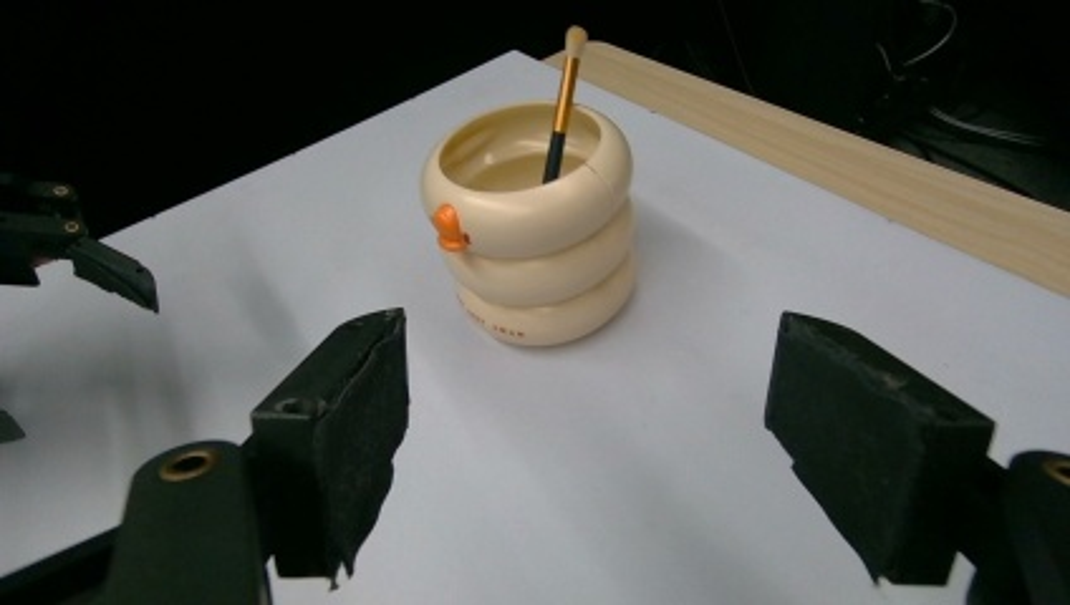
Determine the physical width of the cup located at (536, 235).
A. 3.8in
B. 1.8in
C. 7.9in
A. 3.8in
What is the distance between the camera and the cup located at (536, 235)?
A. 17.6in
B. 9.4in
B. 9.4in
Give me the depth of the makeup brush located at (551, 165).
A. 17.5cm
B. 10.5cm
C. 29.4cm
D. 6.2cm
C. 29.4cm
